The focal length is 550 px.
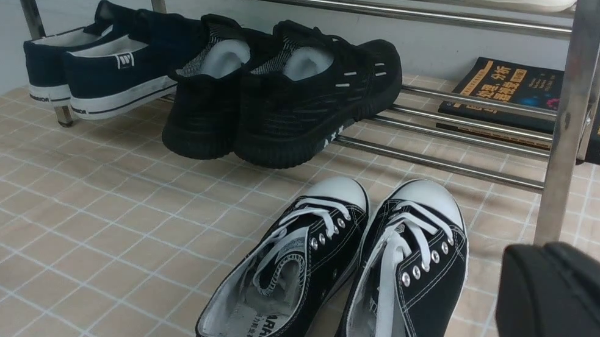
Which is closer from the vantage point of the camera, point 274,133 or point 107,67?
point 274,133

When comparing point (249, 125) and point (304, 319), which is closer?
point (304, 319)

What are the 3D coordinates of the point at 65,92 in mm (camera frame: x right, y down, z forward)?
(-282, -92, 678)

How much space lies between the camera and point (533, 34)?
1.463 ft

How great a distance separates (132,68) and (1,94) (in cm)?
38.5

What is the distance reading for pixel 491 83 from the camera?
2.699ft

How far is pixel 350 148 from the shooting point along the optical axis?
0.724 m

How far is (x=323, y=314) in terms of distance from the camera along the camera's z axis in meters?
0.477

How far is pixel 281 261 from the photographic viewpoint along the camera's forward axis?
42.5 cm

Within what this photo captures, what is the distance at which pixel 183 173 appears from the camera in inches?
27.29

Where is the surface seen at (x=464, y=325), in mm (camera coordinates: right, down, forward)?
(138, 132, 464)

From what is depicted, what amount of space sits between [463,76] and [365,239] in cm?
53.5

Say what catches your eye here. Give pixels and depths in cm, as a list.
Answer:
- shoes [423, 283]: 41.9 cm
- shelf leg [573, 111]: 42.4 cm

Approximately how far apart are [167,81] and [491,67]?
49.8 centimetres

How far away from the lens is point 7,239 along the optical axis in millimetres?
594

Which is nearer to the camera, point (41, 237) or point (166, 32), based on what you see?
point (41, 237)

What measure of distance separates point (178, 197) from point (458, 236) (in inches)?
12.76

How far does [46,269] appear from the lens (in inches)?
21.65
